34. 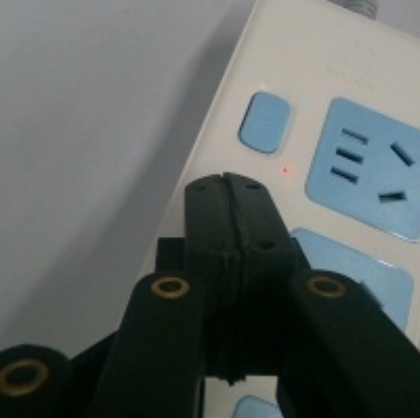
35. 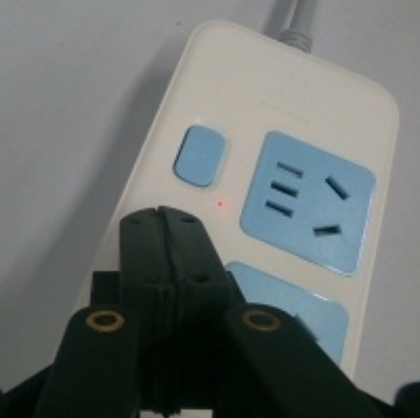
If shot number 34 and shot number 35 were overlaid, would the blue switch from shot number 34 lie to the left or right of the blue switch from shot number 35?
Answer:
Right.
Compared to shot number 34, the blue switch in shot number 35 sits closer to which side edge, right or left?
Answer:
Left.
